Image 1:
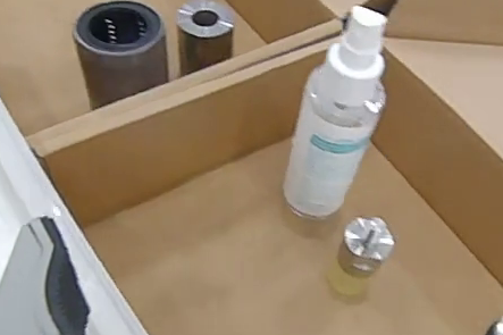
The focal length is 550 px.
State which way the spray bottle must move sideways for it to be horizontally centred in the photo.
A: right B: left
B
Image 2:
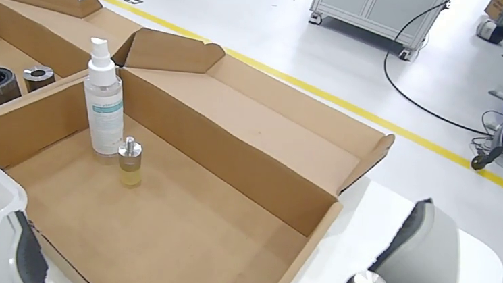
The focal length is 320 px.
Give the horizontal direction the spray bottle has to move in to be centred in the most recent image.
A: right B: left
A
